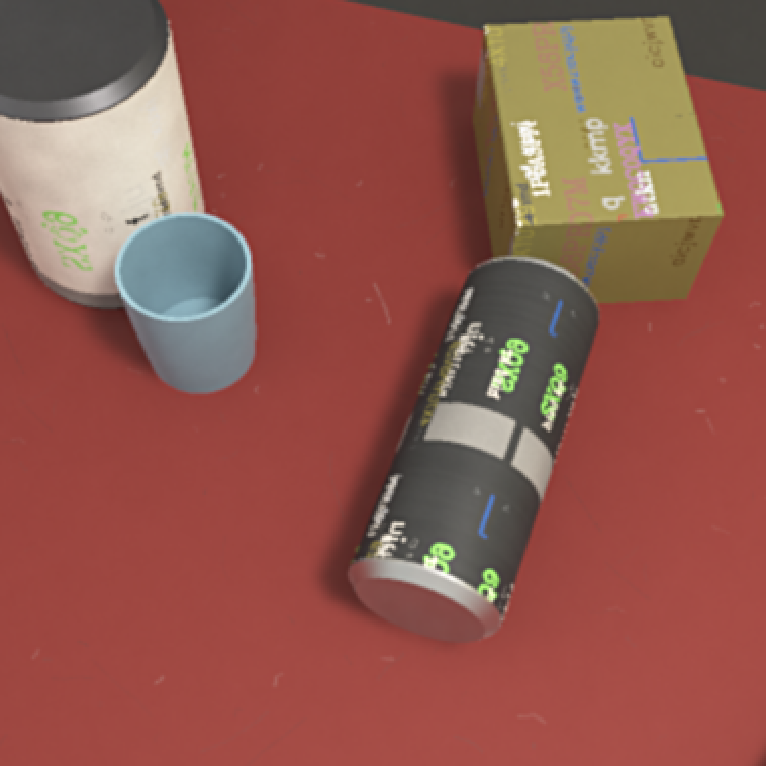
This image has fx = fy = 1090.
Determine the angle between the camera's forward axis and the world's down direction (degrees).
~32 degrees

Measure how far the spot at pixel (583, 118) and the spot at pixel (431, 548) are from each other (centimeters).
~19.1 cm

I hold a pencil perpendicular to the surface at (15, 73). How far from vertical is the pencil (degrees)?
~0 degrees

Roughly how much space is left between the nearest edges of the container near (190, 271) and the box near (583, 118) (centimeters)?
~9.8 cm

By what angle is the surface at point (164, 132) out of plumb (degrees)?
~0 degrees

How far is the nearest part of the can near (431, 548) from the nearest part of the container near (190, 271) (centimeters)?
~6.9 cm

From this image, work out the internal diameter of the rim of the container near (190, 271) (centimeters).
~4.5 cm

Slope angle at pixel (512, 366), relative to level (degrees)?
~7 degrees

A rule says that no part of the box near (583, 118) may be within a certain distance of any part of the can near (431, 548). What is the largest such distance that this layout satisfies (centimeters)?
~0.9 cm

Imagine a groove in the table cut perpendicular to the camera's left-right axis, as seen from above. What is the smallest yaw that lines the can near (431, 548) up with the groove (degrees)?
~18 degrees

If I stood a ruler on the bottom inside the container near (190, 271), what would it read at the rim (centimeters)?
~4.7 cm

